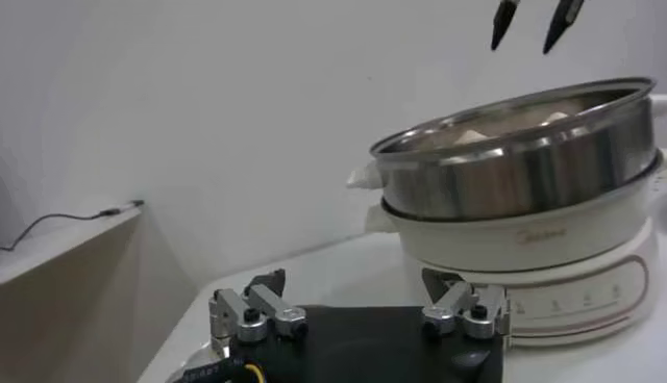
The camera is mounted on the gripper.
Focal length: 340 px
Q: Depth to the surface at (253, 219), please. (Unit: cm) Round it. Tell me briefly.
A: The distance between the lens and the surface at (253, 219) is 76 centimeters.
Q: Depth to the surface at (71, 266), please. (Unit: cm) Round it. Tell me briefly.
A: The distance between the lens and the surface at (71, 266) is 78 centimeters.
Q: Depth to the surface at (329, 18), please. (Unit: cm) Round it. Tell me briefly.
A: The distance between the lens and the surface at (329, 18) is 67 centimeters.
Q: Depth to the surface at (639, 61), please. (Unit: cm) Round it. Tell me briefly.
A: The distance between the lens and the surface at (639, 61) is 70 centimeters.
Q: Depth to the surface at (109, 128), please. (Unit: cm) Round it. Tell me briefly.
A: The distance between the lens and the surface at (109, 128) is 72 centimeters.
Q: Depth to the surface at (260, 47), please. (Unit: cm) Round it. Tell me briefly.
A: The distance between the lens and the surface at (260, 47) is 68 centimeters.
